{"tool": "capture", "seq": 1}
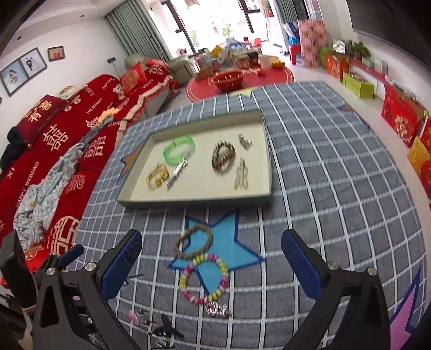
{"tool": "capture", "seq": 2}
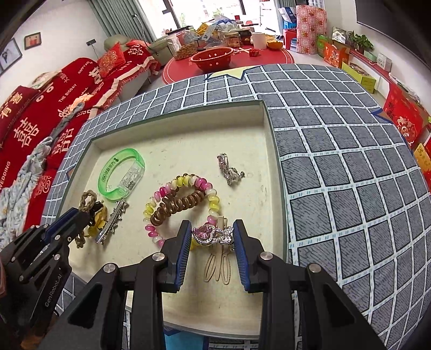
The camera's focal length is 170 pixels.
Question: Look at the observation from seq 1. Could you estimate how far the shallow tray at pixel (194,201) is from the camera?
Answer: Around 9.1 inches.

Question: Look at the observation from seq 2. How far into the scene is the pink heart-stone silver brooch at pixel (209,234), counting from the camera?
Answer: Around 4.9 inches.

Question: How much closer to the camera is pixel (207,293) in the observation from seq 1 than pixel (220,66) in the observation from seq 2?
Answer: 13.5 inches.

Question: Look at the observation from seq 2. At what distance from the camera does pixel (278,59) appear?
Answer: Around 20.5 inches.

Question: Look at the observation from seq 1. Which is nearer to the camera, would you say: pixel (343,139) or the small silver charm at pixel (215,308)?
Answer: The small silver charm at pixel (215,308).

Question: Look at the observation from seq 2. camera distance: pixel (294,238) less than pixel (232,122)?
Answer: Yes.

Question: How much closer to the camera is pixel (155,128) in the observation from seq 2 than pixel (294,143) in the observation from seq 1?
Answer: 2.5 inches.

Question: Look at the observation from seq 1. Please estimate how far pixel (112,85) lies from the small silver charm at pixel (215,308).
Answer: Around 98.5 inches.

